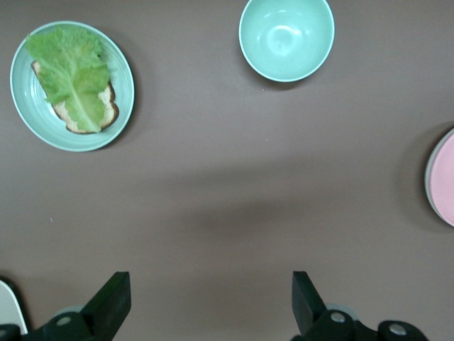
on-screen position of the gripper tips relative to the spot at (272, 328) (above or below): above
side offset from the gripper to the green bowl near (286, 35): 98 mm right
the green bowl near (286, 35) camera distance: 425 mm
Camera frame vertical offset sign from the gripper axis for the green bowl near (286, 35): up
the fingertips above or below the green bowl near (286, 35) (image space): below
